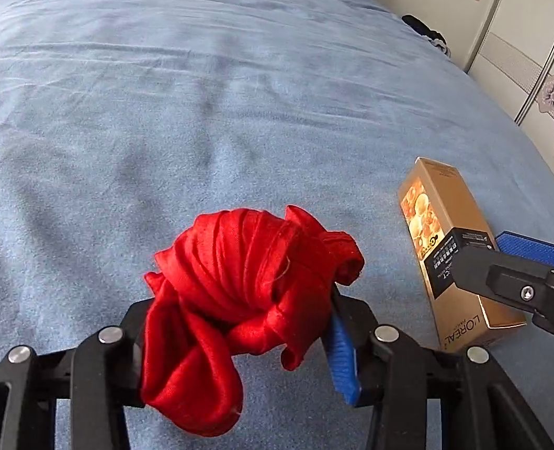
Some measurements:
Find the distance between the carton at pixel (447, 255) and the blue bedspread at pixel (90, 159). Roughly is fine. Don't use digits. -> nine inches
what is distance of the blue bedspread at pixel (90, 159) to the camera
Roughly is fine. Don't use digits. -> seven inches
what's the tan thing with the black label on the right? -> A L'Oréal product box
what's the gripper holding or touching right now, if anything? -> It's holding a bunched-up red cloth.
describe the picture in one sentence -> A black gripper with blue pads has a bunched-up red cloth between its fingers above a blue bed sheet, with a small L'Oréal box lying to the right.
